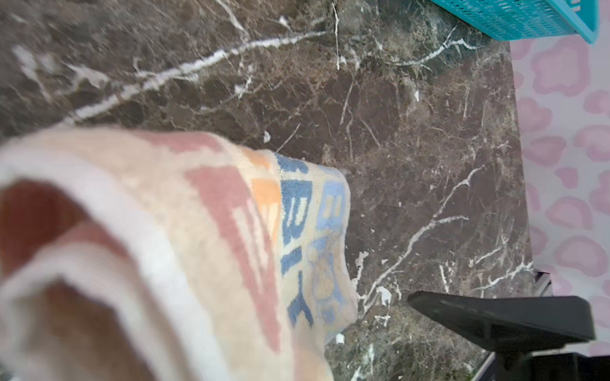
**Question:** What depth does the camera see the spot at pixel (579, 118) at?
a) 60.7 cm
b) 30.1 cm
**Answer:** a

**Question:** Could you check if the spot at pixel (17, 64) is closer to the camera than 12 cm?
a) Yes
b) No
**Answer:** b

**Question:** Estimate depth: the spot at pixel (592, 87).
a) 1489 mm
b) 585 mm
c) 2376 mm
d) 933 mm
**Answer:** b

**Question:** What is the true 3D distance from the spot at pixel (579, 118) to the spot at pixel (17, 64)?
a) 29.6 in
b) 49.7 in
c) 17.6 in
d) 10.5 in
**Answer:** a

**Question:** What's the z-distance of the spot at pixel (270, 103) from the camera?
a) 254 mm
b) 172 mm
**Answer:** a

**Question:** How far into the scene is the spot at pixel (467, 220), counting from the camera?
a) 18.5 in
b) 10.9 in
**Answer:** a

